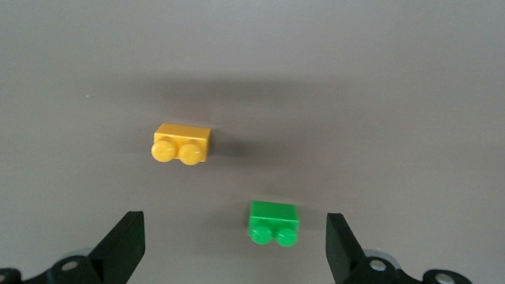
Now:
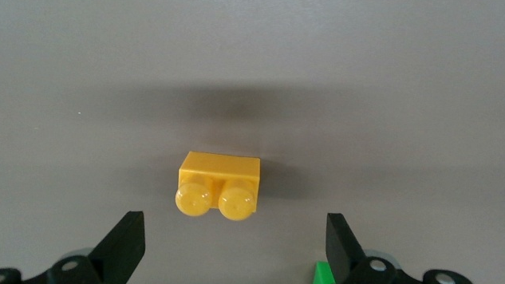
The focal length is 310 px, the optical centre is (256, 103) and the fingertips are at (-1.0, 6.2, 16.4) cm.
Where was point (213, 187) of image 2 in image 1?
[176, 145]
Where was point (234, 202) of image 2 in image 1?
[188, 153]
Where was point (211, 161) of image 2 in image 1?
[177, 129]
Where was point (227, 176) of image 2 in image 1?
[186, 138]
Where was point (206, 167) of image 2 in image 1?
[173, 132]
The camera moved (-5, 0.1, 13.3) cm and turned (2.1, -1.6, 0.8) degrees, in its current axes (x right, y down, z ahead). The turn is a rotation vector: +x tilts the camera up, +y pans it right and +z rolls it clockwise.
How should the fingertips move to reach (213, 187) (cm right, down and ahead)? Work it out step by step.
Match in image 1: (176, 145)
Lens distortion: small
Without the rotation = (176, 145) rotated by (-2.1, 1.6, -0.8) degrees = (185, 157)
Shift in y = 157 − 187 = -30 px
Pixels from centre = 157 − 103 = 54 px
Depth = (focal length × move down − pixels from centre × move ahead) ÷ shift = (310 × 0.1 − 54 × 13.3) ÷ (-30) = (31 − 718.2) ÷ (-30) = -687.2 ÷ (-30) = 22.9 cm
Right of the camera = (x − centre x) × depth ÷ focal length = (213 − 256) × 22.9 ÷ 310 = -3.2 cm
Down from the camera = (y − centre y) × depth ÷ focal length = (187 − 103) × 22.9 ÷ 310 = 6.2 cm
Offset = (right, down, depth) − fingertips = (-3.2, 6.2, 22.9) − (-1.0, 6.2, 16.4) = (-2.2, 0.0, 6.5) cm
If I closed now, would that point be between the fingertips? no
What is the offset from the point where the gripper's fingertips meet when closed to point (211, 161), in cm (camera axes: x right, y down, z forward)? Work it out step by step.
Match in image 1: (177, 129)
Lens distortion: small
Without the rotation = (177, 129) rotated by (-2.1, 1.6, -0.8) degrees = (186, 141)
Shift in x = 186 − 211 = -25 px
Pixels from centre = 186 − 256 = -70 px
Depth = (focal length × move right − pixels from centre × move ahead) ÷ shift = (310 × (-5) − (-70) × 13.3) ÷ (-25) = (-1550 − (-931)) ÷ (-25) = -619 ÷ (-25) = 24.8 cm
Right of the camera = (x − centre x) × depth ÷ focal length = (211 − 256) × 24.8 ÷ 310 = -3.6 cm
Down from the camera = (y − centre y) × depth ÷ focal length = (161 − 103) × 24.8 ÷ 310 = 4.6 cm
Offset = (right, down, depth) − fingertips = (-3.6, 4.6, 24.8) − (-1.0, 6.2, 16.4) = (-2.6, -1.6, 8.4) cm
If I closed now, would that point be between the fingertips? no
